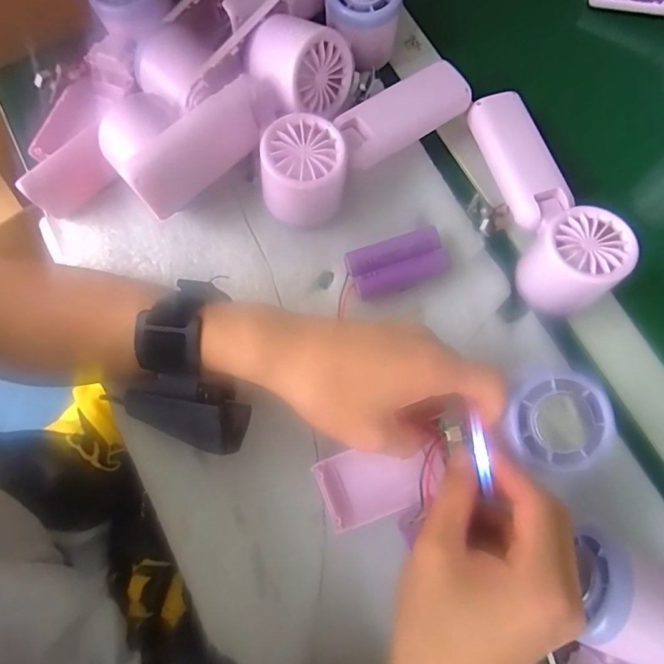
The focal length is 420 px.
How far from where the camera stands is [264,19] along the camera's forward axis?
0.277 m

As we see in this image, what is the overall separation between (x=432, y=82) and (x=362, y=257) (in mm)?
138

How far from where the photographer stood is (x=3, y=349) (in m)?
0.248

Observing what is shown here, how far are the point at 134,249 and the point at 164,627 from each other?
0.283m

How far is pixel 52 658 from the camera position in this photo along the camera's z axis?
25.2 centimetres

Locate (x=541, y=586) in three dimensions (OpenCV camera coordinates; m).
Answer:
(0.087, 0.106, 0.177)

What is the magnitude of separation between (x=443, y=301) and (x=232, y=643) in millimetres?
249

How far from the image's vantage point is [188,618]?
32.7 cm

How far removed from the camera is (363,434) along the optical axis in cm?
21.1

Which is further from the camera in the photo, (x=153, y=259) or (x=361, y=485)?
(x=153, y=259)

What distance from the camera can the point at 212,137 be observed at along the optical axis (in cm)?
26.5

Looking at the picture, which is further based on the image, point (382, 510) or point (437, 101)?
point (437, 101)

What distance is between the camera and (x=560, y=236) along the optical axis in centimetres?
26.3

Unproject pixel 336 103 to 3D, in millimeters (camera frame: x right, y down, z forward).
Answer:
(3, -162, 301)

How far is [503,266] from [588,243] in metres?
0.058

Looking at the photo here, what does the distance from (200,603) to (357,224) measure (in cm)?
26.5

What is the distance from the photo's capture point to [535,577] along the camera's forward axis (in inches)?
7.07

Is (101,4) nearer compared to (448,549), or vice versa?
(448,549)

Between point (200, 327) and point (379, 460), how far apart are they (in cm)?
13.1

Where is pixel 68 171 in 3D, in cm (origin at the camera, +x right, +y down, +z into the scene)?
(-17.9, -10.9, 28.9)

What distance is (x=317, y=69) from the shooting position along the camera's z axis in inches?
10.72

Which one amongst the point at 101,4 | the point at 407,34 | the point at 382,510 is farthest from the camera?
the point at 407,34

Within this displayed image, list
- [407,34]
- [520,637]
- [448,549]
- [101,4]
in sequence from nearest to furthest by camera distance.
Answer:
[520,637] < [448,549] < [101,4] < [407,34]
